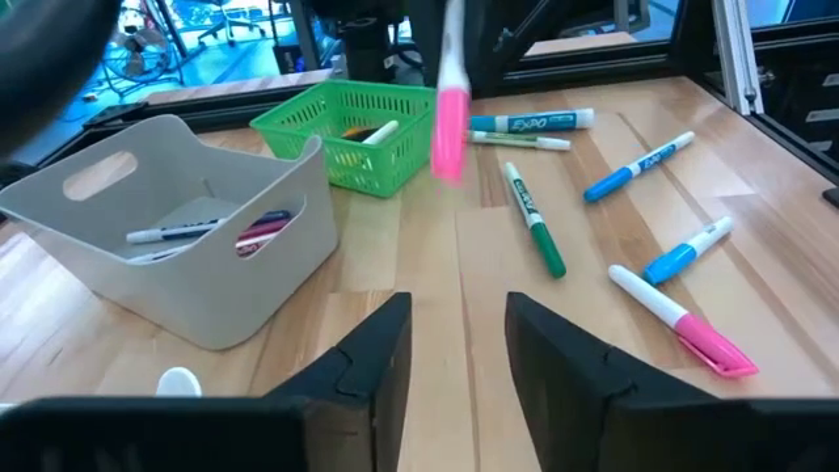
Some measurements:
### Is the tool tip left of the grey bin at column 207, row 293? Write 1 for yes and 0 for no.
0

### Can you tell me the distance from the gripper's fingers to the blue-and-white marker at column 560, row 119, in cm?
I estimate 34.6 cm.

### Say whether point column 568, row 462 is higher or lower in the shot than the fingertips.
Point column 568, row 462 is lower in the shot.

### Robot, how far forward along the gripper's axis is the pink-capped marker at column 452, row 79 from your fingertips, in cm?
That'd be 7.3 cm.

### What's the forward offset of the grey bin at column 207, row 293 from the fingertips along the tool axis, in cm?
Around 10.4 cm forward.

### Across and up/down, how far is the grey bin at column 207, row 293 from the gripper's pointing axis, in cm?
The gripper should go 12.4 cm left and 4.7 cm down.

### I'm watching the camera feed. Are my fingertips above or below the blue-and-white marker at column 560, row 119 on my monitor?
The fingertips appear below the blue-and-white marker at column 560, row 119 in the image.

